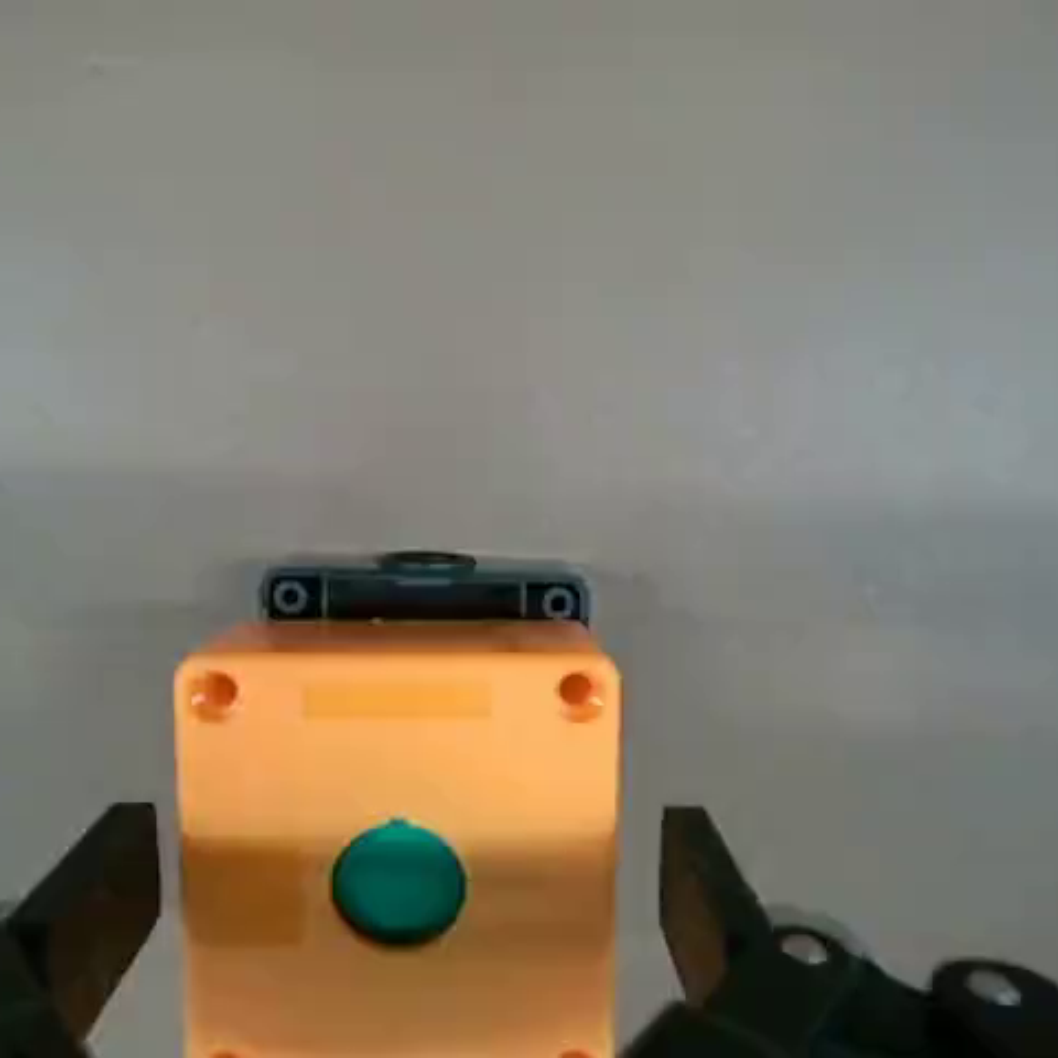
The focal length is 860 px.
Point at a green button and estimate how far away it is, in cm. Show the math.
Pixel: (400, 880)
Opposite edges: (352, 837), (446, 931)
Size in the image = √((446 − 352)² + (931 − 837)²) = 133 px
Physical size ≈ 2.1 cm
Distance from the camera = focal length × physical size ÷ size in the image = 860 × 2.1 ÷ 133 = 13.6 cm
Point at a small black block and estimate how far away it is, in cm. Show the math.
Pixel: (424, 598)
Opposite edges: (261, 585), (587, 589)
Size in the image = √((587 − 261)² + (589 − 585)²) = 326 px
Physical size ≈ 6.9 cm
Distance from the camera = focal length × physical size ÷ size in the image = 860 × 6.9 ÷ 326 = 18.2 cm
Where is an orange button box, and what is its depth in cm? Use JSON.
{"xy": [395, 730], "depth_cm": 13.1}
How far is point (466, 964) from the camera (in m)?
0.133
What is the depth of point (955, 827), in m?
0.216
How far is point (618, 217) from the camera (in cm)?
20.4
